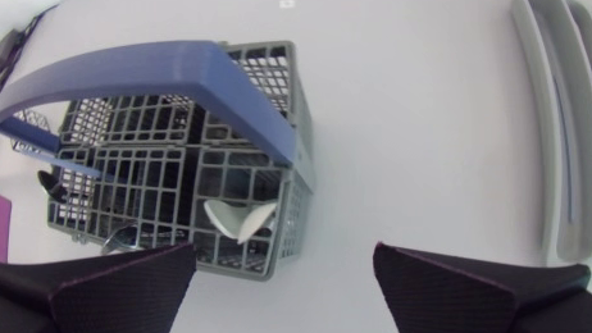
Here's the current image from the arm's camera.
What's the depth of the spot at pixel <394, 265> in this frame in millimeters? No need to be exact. 89 mm
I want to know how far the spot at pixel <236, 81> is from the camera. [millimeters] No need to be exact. 94 mm
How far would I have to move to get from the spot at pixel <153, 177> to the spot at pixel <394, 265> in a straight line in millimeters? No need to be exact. 155 mm
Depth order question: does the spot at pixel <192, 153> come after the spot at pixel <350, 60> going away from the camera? no
